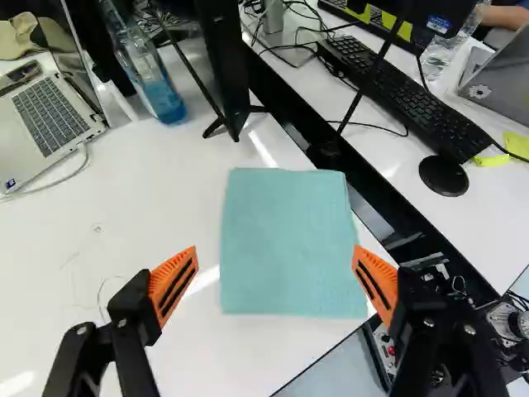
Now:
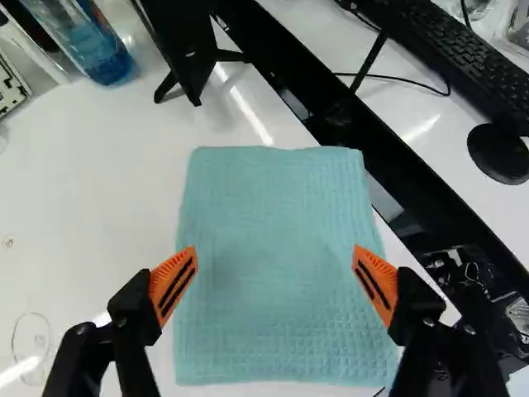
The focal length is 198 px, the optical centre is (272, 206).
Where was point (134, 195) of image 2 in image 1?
[189, 199]
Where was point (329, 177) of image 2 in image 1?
[322, 189]
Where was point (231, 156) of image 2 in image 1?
[256, 175]
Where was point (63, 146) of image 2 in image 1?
[137, 165]
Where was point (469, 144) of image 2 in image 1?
[420, 170]
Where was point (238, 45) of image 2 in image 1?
[261, 101]
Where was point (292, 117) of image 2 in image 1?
[297, 148]
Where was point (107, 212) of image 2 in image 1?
[170, 209]
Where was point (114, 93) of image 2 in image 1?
[173, 130]
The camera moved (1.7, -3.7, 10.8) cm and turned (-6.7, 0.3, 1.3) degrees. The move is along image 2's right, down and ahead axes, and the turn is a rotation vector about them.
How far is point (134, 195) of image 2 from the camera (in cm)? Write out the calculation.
Match in image 1: (189, 199)
Lens distortion: small
With the camera's turn undone = (189, 199) rotated by (6.7, -0.3, -1.3) degrees = (186, 178)
Parallax in x = 186 − 134 = 52 px
Pixels from centre = 186 − 272 = -86 px
Depth = (focal length × move right − pixels from centre × move ahead) / parallax = (198 × 1.7 − (-86) × 10.8) / 52 = (336.6 − (-928.8)) / 52 = 1265.4 / 52 = 24.3 cm
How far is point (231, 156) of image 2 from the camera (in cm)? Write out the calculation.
Match in image 1: (256, 175)
Lens distortion: small
With the camera's turn undone = (256, 175) rotated by (6.7, -0.3, -1.3) degrees = (254, 151)
Parallax in x = 254 − 231 = 23 px
Pixels from centre = 254 − 272 = -18 px
Depth = (focal length × move right − pixels from centre × move ahead) / parallax = (198 × 1.7 − (-18) × 10.8) / 23 = (336.6 − (-194.4)) / 23 = 531 / 23 = 23.1 cm
